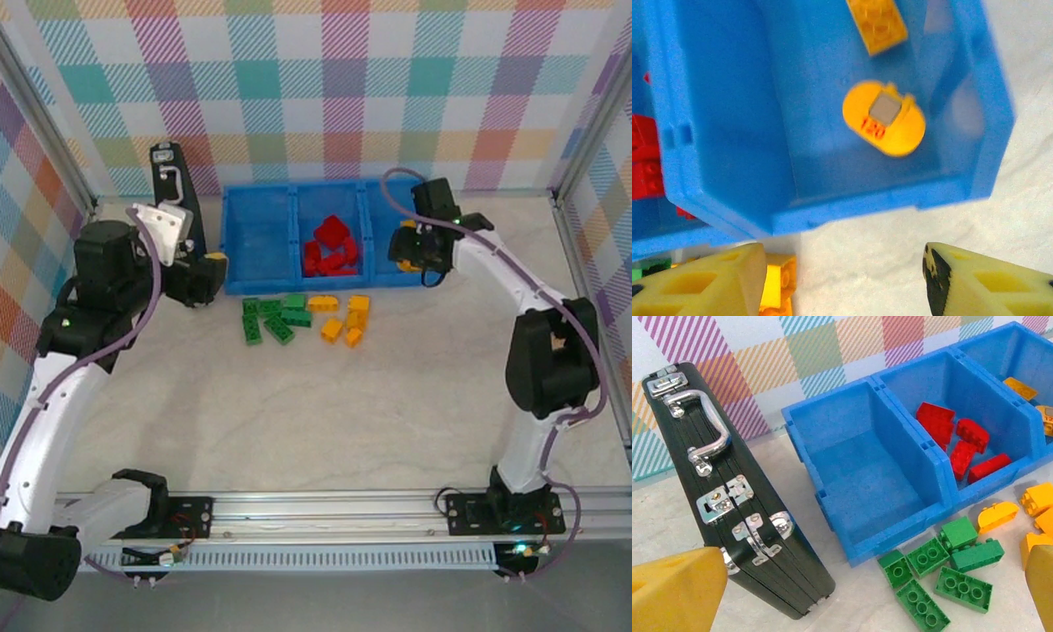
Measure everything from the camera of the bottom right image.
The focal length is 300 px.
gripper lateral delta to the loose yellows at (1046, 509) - 24.6 centimeters to the right
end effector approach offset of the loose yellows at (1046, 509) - 27.3 centimeters
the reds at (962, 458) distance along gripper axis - 36.0 centimeters
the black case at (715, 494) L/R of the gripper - left
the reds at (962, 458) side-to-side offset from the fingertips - 14.6 centimeters to the right
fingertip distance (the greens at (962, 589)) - 33.0 centimeters
